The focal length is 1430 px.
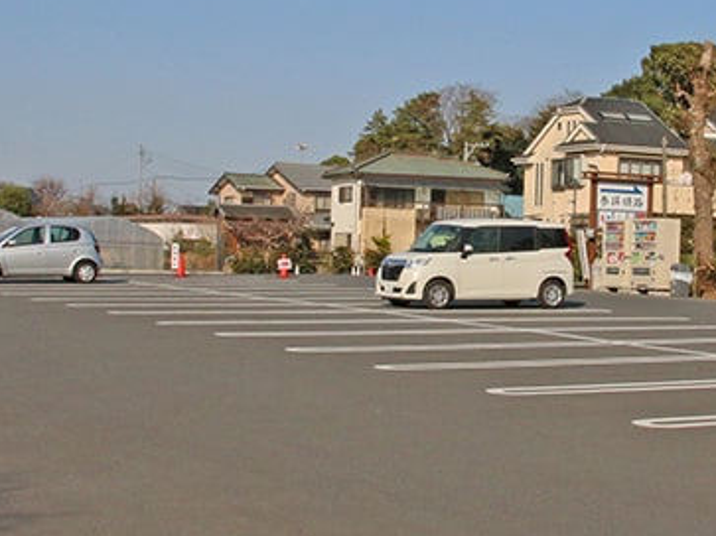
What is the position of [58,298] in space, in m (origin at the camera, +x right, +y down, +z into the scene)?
(-6.25, 0.64, 29.78)

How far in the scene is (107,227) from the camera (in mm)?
56362

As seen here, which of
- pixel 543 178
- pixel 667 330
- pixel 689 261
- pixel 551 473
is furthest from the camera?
pixel 543 178

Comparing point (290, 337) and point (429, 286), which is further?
point (429, 286)

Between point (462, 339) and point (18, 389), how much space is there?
28.6 ft

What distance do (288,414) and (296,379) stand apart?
9.34 ft

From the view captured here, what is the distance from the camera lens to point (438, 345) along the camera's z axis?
66.8ft

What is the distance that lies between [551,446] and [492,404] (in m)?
2.50

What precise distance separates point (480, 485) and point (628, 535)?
1622 millimetres

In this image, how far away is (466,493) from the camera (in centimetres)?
957

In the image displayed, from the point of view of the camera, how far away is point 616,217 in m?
40.3

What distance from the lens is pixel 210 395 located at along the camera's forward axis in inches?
563

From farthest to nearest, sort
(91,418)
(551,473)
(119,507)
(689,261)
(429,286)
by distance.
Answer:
(689,261)
(429,286)
(91,418)
(551,473)
(119,507)

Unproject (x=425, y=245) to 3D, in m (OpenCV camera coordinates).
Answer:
(1.38, -0.46, 29.46)

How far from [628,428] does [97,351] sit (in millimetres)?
7999

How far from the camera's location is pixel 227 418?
1270 centimetres

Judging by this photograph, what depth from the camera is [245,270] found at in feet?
182

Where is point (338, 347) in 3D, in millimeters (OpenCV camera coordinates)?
(-273, 1105, 19718)

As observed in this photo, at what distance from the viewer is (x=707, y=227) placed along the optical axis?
39.9 meters

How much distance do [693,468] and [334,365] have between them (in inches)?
284

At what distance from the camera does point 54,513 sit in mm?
8523

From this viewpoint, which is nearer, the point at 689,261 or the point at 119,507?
the point at 119,507

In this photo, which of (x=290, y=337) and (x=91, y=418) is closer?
(x=91, y=418)
